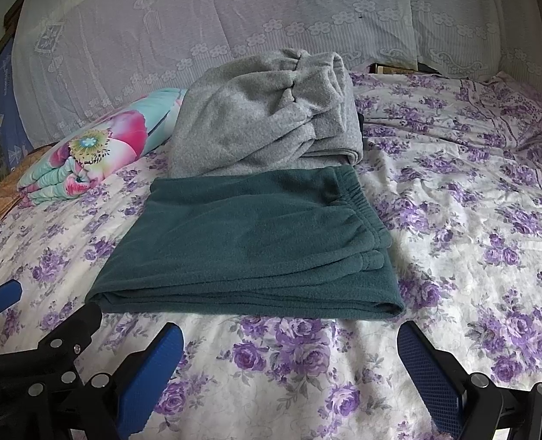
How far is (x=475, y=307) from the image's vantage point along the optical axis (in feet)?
0.436

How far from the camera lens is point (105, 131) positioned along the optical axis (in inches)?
17.10

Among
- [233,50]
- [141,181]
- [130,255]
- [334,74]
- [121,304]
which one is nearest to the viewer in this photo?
[121,304]

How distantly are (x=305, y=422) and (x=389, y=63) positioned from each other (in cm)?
67.4

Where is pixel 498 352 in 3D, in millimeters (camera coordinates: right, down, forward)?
(136, 75, 101)

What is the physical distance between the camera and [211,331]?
0.153 metres

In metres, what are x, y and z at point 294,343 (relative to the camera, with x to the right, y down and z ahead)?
(0.013, 0.070, 0.140)

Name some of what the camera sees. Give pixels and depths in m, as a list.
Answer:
- folded flowered quilt (95, 150): 0.401 m
- grey garment (267, 115): 0.275 m

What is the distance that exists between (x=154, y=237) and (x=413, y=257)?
228mm

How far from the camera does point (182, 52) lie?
2.064ft

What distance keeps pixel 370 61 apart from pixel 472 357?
0.622 meters

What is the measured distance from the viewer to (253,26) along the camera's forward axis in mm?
556

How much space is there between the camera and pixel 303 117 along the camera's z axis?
256 millimetres

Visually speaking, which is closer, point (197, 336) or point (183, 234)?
point (197, 336)

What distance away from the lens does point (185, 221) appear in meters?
0.255

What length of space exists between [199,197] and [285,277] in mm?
155

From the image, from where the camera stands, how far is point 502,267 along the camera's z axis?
153mm

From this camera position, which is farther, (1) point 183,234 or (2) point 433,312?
(1) point 183,234
